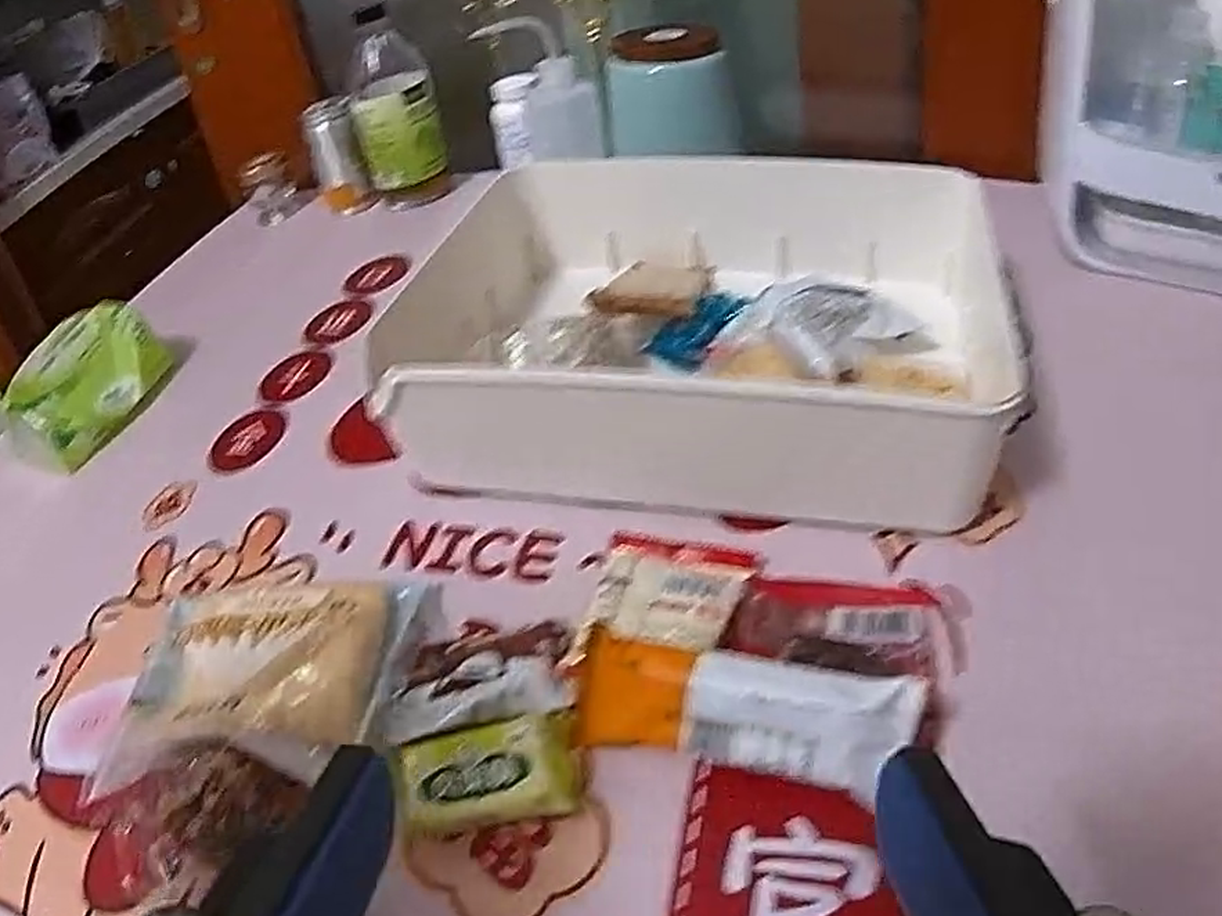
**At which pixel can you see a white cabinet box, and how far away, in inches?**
[1221, 96], 16.3 inches

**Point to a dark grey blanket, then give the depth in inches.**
This image doesn't seem to have a dark grey blanket in it.

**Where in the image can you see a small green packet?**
[487, 774]

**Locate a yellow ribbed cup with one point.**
I don't see any yellow ribbed cup in this image.

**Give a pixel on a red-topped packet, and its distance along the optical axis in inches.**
[681, 594], 14.3 inches

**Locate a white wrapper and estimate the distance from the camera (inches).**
[806, 711], 11.5 inches

